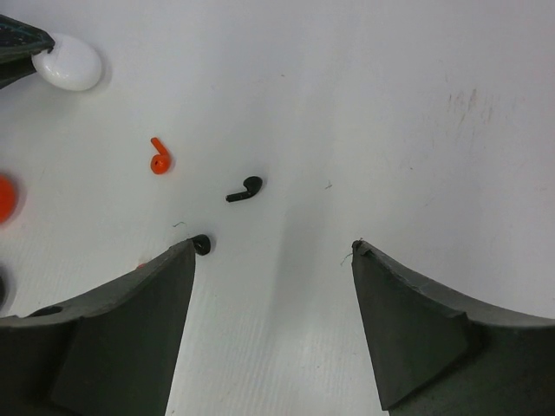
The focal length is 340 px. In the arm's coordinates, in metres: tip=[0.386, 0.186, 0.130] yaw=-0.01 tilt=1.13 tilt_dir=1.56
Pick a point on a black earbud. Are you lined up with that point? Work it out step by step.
Black earbud: at (253, 184)
Going straight down, the gripper lands at: (273, 267)
Offset right in the image ≈ -0.016 m
Offset up in the image ≈ 0.064 m
Image right, in the arm's axes = (cos(yaw), sin(yaw)) = (cos(-0.01), sin(-0.01)) = (1.000, -0.010)
Image up, in the arm's axes = (-sin(yaw), cos(yaw)) = (0.010, 1.000)
Move = offset right * image right + offset up * image up = -0.016 * (1.000, -0.010) + 0.064 * (0.010, 1.000) = (-0.015, 0.064) m
New position = tip + move = (0.386, 0.186) + (-0.015, 0.064) = (0.371, 0.250) m
Distance to move = sqrt((-0.015)^2 + 0.064^2) = 0.066 m
Lined up (within 0.02 m)? 0.066 >= 0.02, so no
